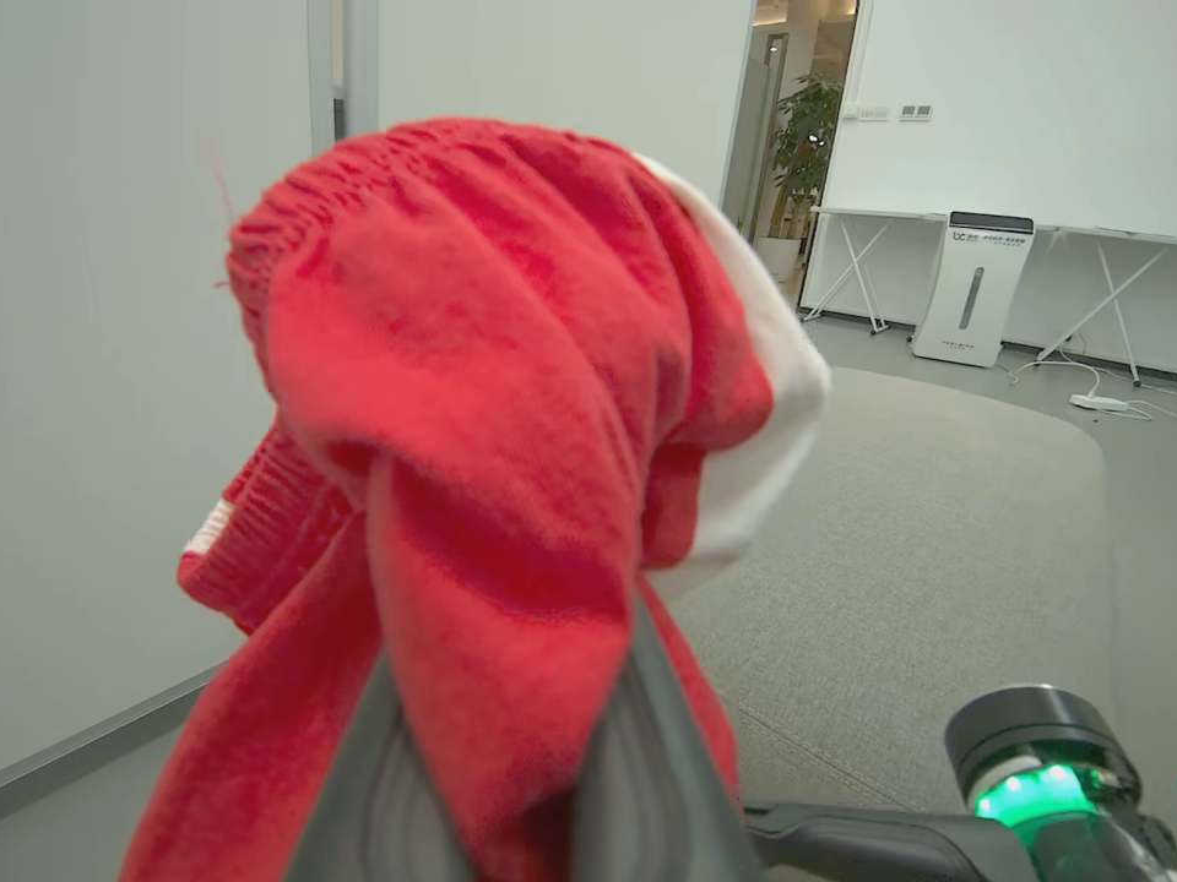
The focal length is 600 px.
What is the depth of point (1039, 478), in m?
0.661
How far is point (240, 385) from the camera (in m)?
0.637
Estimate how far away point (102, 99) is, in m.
0.474
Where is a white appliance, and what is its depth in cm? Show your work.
Pixel: (986, 246)
Edge pixels: (951, 360), (994, 216)
Apparent span = sqrt((994 - 951)^2 + (360 - 216)^2) = 150 px
Physical span ≈ 62.8 cm
Distance = focal length * physical span / apparent span = 600 * 62.8 / 150 = 251.2 cm
